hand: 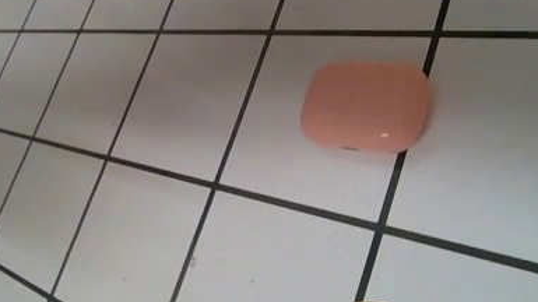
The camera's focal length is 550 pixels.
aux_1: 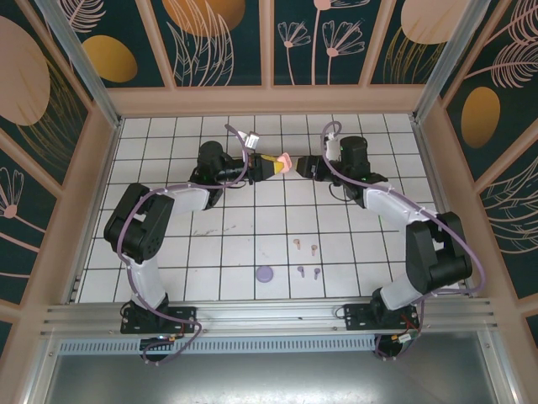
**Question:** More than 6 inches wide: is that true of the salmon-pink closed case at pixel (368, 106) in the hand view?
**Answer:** no

